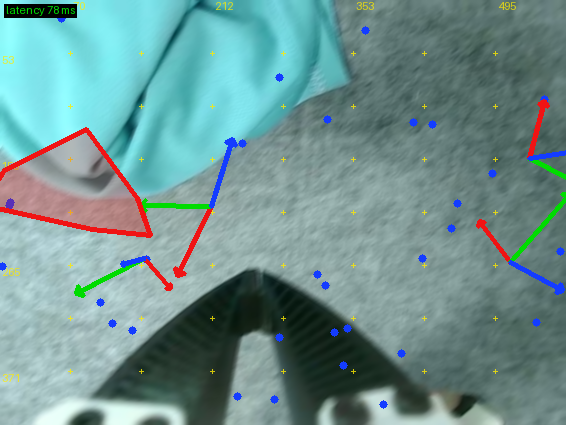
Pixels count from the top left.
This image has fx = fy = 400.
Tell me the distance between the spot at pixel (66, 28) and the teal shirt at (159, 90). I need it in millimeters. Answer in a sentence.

The vector from the spot at pixel (66, 28) to the teal shirt at (159, 90) has a length of 39 millimetres.

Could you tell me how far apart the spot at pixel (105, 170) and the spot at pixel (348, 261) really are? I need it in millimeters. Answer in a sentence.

distance from the spot at pixel (105, 170) to the spot at pixel (348, 261) is roughly 133 millimetres

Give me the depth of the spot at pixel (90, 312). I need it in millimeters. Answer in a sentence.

In this image, the depth of the spot at pixel (90, 312) is roughly 245 millimetres.

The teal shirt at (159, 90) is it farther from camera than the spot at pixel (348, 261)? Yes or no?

No.

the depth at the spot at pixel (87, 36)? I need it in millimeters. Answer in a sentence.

From the viewpoint of this photo, the spot at pixel (87, 36) is 151 millimetres away.

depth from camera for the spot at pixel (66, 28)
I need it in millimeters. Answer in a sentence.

The spot at pixel (66, 28) has a depth from the camera of 151 millimetres.

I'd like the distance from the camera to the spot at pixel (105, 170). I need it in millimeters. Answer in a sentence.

Looking through the camera, the spot at pixel (105, 170) is about 169 millimetres away.

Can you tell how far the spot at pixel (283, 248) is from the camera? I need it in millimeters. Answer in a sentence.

Looking through the camera, the spot at pixel (283, 248) is about 225 millimetres away.

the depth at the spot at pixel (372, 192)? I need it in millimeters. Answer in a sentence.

Seen from the camera, the spot at pixel (372, 192) lies at a depth of 213 millimetres.

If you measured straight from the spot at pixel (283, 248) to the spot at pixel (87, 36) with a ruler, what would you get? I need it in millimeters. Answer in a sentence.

The distance separating the spot at pixel (283, 248) and the spot at pixel (87, 36) is roughly 136 millimetres.

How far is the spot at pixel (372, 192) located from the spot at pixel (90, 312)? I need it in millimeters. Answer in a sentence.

distance from the spot at pixel (372, 192) to the spot at pixel (90, 312) is roughly 183 millimetres

